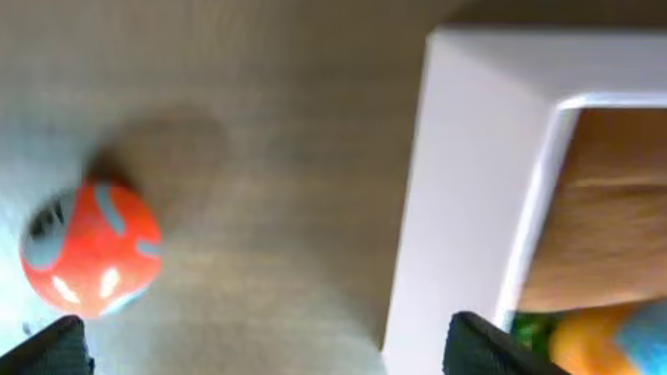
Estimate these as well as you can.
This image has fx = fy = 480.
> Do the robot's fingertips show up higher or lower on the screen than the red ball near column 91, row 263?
The robot's fingertips are lower in the frame.
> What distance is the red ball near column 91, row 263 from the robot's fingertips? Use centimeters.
Right now, the red ball near column 91, row 263 is 12.4 cm from the gripper tips.
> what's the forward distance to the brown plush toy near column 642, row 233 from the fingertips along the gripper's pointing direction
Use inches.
The along-axis distance from the fingertips to the brown plush toy near column 642, row 233 works out to 2.1 in.
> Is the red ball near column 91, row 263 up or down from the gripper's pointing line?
In the gripper frame, the vertical direction toward the red ball near column 91, row 263 is down.
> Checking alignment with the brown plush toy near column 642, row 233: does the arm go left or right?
To reach the brown plush toy near column 642, row 233, the hand has to go right.
